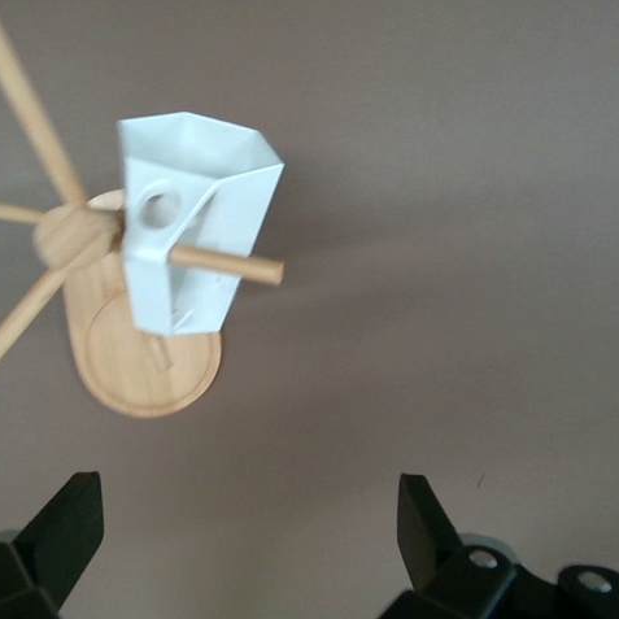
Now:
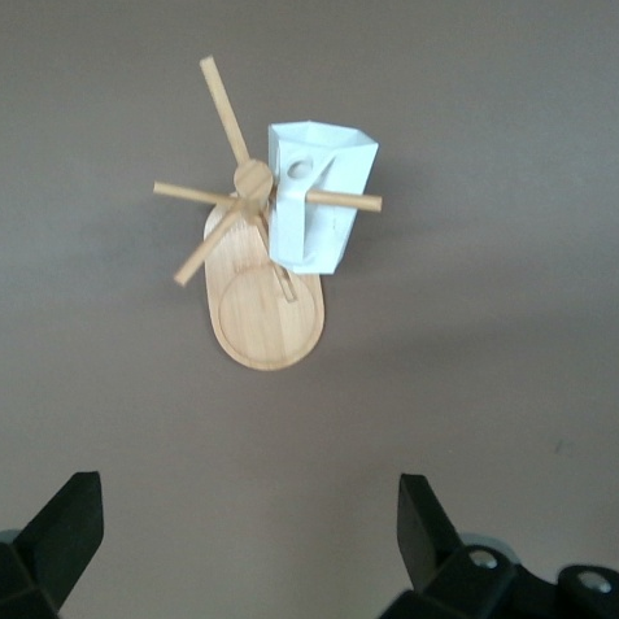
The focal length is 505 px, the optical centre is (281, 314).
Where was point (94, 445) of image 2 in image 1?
out of view
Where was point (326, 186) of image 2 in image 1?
[202, 234]
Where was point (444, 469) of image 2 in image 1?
[359, 513]
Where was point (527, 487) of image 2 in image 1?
hidden
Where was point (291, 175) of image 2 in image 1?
[146, 219]
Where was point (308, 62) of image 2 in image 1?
[200, 25]
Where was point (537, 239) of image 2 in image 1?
[468, 257]
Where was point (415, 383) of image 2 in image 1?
[329, 422]
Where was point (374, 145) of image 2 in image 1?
[277, 167]
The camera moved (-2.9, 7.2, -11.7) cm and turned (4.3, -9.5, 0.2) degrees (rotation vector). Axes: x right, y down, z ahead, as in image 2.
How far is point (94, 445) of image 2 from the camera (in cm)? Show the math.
In image 1: out of view, so can't triangulate
Depth ≈ 63.6 cm
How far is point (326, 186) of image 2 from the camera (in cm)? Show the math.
In image 1: (202, 234)
Lens distortion: small
Without the rotation = (202, 234) rotated by (-4.3, 9.5, -0.2) degrees = (287, 273)
Shift in y = 273 - 186 = 87 px
Pixels from centre = 273 - 314 = -41 px
Depth = (focal length × move down - pixels from centre × move ahead) / shift = (505 × 7.2 - (-41) × (-11.7)) / 87 = (3636 - 479.7) / 87 = 3156.3 / 87 = 36.3 cm
